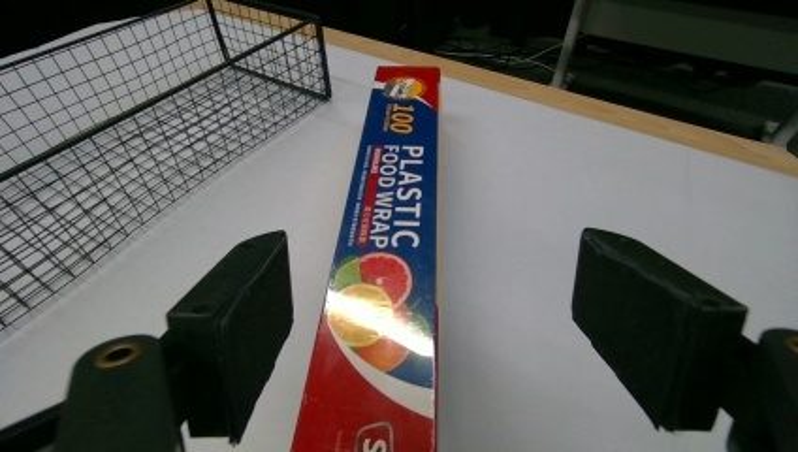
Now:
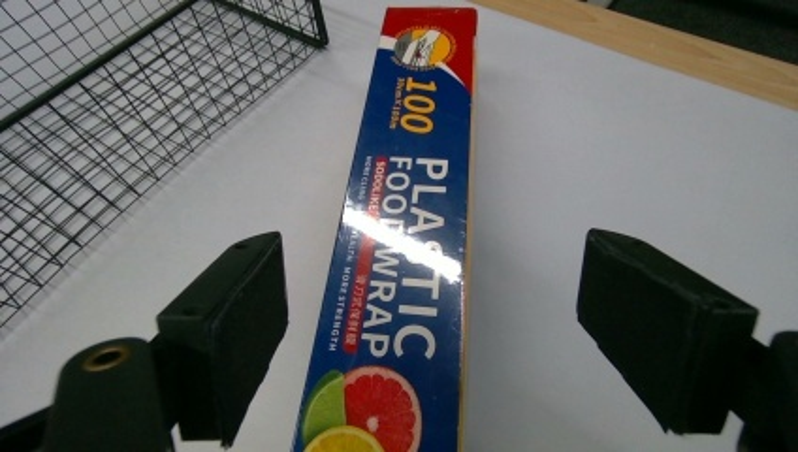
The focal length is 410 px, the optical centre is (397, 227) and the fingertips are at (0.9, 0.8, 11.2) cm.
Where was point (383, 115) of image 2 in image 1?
[378, 124]
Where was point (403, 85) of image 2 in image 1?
[391, 108]
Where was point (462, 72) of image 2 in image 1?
[431, 101]
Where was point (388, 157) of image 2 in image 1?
[383, 145]
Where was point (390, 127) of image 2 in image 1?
[383, 130]
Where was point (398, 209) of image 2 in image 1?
[390, 173]
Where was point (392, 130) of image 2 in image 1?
[385, 131]
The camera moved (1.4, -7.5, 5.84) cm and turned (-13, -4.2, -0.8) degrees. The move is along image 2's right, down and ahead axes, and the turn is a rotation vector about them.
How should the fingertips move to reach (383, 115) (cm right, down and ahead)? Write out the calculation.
In image 1: (378, 124)
Lens distortion: small
With the camera's turn undone = (378, 124) rotated by (13, 4.2, 0.8) degrees = (410, 17)
Parallax in y = 17 - 115 = -98 px
Pixels from centre = 17 - 227 = -210 px
Depth = (focal length × move down - pixels from centre × move ahead) / parallax = (410 × (-7.5) - (-210) × 5.84) / (-98) = (-3075 - (-1226.4)) / (-98) = -1848.6 / (-98) = 18.9 cm
Right of the camera = (x - centre x) × depth / focal length = (383 - 397) × 18.9 / 410 = -0.6 cm
Down from the camera = (y - centre y) × depth / focal length = (115 - 227) × 18.9 / 410 = -5.2 cm
Offset = (right, down, depth) - fingertips = (-0.6, -5.2, 18.9) - (0.9, 0.8, 11.2) = (-1.5, -6.0, 7.7) cm
Would the fingertips close on that exact spot? no
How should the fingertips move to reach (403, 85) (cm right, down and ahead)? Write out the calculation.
In image 1: (391, 108)
Lens distortion: small
With the camera's turn undone = (391, 108) rotated by (13, 4.2, 0.8) degrees = (425, -2)
Parallax in y = -2 - 85 = -87 px
Pixels from centre = -2 - 227 = -229 px
Depth = (focal length × move down - pixels from centre × move ahead) / parallax = (410 × (-7.5) - (-229) × 5.84) / (-87) = (-3075 - (-1337.36)) / (-87) = -1737.64 / (-87) = 20.0 cm
Right of the camera = (x - centre x) × depth / focal length = (403 - 397) × 20.0 / 410 = 0.3 cm
Down from the camera = (y - centre y) × depth / focal length = (85 - 227) × 20.0 / 410 = -6.9 cm
Offset = (right, down, depth) - fingertips = (0.3, -6.9, 20.0) - (0.9, 0.8, 11.2) = (-0.6, -7.7, 8.8) cm
Would the fingertips close on that exact spot? no
